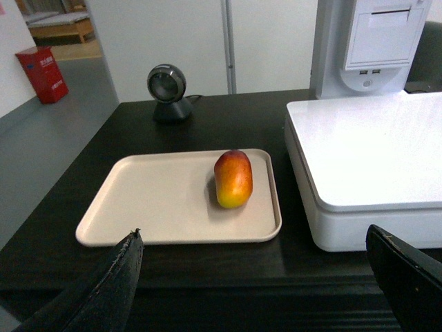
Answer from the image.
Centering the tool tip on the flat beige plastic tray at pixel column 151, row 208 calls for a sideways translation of 13 cm to the left.
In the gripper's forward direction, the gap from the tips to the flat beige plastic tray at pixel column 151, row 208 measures 28 cm.
